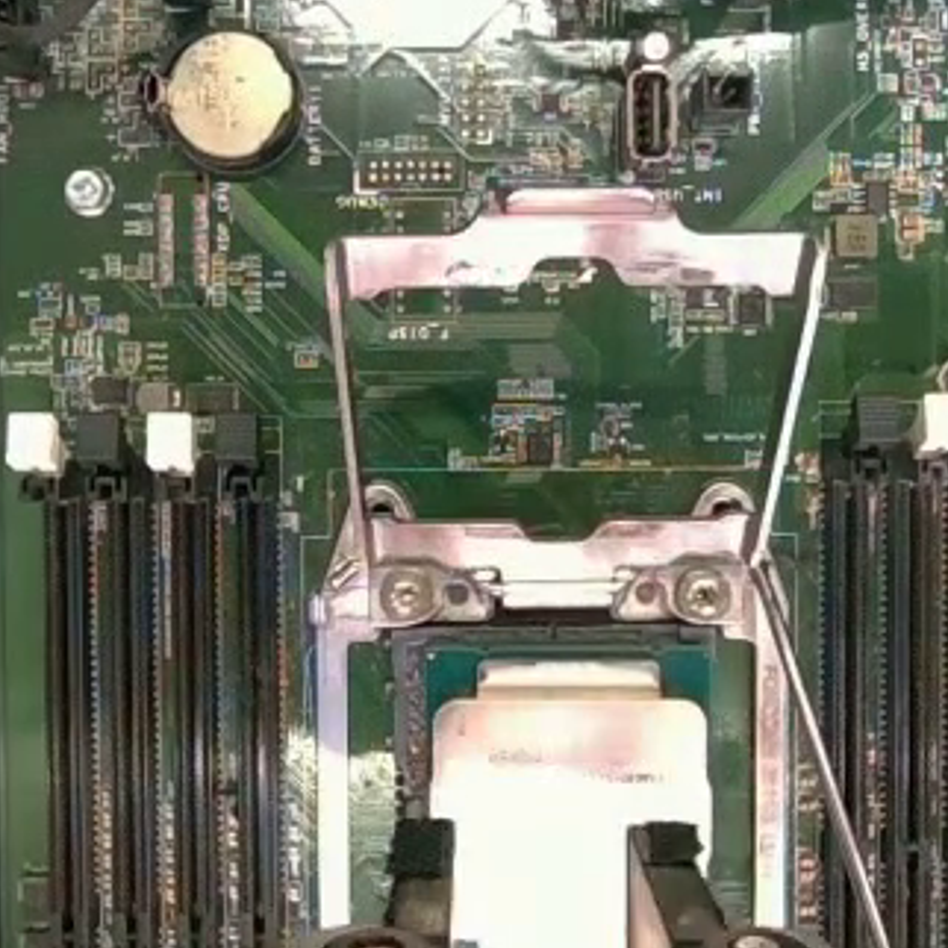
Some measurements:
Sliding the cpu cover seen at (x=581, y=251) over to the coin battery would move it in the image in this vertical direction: up.
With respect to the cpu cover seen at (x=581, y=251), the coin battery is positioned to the left in the frame.
